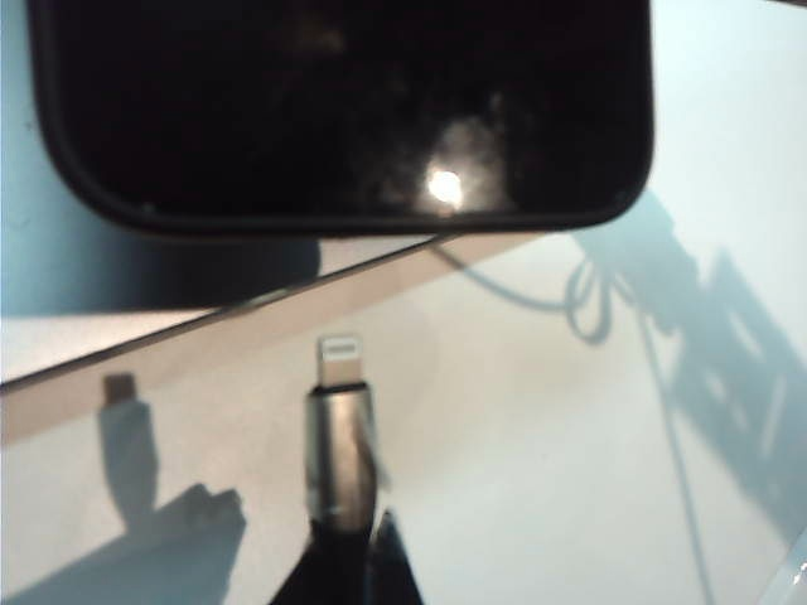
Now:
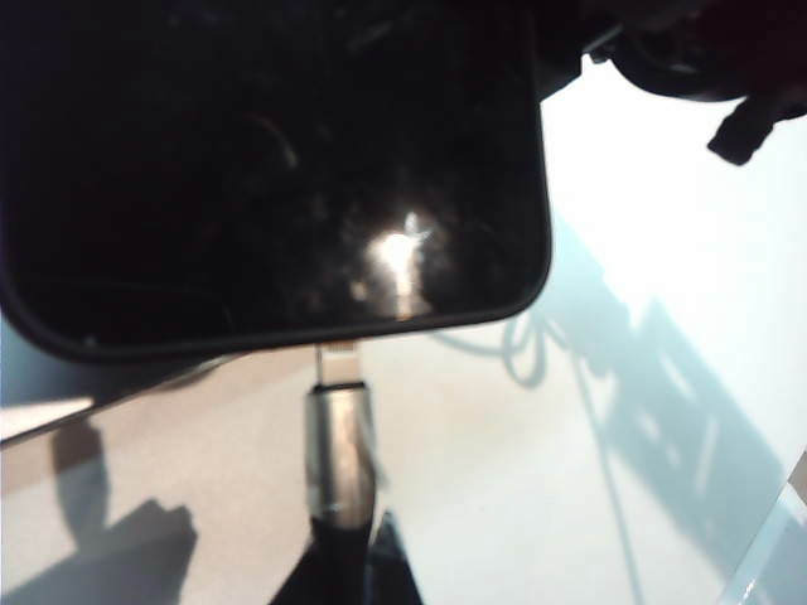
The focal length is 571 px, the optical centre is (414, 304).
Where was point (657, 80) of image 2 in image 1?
moved
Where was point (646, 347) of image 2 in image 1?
[715, 304]
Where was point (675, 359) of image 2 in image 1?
[745, 318]
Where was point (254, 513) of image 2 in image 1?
hidden
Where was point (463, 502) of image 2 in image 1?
[524, 455]
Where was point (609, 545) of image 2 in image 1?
[671, 504]
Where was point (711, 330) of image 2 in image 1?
[784, 289]
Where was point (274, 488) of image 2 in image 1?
hidden
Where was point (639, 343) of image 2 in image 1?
[708, 300]
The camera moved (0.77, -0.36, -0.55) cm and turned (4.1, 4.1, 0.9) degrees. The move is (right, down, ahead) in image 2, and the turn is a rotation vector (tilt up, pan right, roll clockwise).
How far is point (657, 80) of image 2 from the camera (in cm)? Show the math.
Match in image 1: it moved, so can't triangulate
Estimated depth ≈ 13.2 cm
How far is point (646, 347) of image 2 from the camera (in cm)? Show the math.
Match in image 1: (715, 304)
Lens distortion: small
Corrected for the turn = (715, 304) rotated by (-4.1, -4.1, -0.9) degrees = (665, 340)
Disparity in x = 665 - 646 = 19 px
Pixels from centre = 665 - 414 = 251 px
Depth = (focal length × move right - pixels from centre × move ahead) / disparity = (571 × 0.77 - 251 × (-0.55)) / 19 = (439.67 - (-138.05)) / 19 = 577.72 / 19 = 30.4 cm
